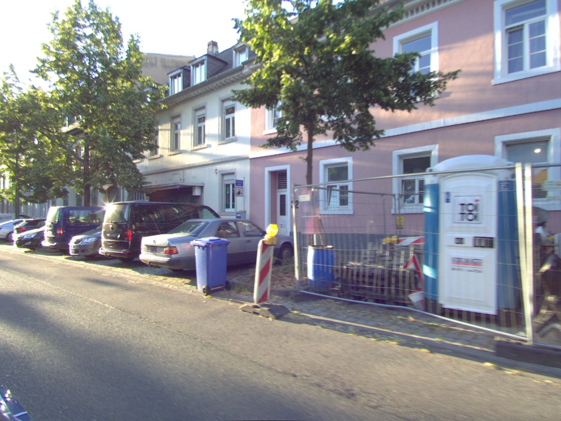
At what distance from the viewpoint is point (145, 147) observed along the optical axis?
1945 cm

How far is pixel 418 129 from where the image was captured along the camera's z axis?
1146cm

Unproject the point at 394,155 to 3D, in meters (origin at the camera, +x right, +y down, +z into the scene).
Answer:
(3.86, -1.79, 11.96)

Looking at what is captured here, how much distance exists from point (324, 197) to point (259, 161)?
152 inches

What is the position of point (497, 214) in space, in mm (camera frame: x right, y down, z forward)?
(2949, 53, 4861)

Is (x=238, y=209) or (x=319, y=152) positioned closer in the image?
(x=319, y=152)

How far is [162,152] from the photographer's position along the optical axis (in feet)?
69.6

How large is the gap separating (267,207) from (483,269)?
11.4 m

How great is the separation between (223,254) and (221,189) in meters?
11.3

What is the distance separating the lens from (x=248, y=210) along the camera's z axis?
54.1 feet

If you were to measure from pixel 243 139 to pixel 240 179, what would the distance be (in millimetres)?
1862

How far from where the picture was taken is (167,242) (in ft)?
25.9

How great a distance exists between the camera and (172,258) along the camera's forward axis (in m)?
7.83

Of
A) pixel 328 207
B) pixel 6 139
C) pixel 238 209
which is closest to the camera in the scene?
pixel 328 207

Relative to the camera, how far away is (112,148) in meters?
16.3

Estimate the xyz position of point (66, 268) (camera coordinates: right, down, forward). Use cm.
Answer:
(-643, 170, 1028)

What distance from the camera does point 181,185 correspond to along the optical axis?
17.9m

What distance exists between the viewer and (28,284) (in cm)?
782

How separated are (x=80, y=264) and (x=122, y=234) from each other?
2.80 m

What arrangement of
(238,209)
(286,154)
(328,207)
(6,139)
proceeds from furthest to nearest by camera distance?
(6,139) > (238,209) > (286,154) > (328,207)

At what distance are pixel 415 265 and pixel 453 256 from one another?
120 centimetres

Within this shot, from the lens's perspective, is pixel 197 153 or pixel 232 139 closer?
pixel 232 139

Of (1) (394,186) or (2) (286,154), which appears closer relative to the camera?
(1) (394,186)
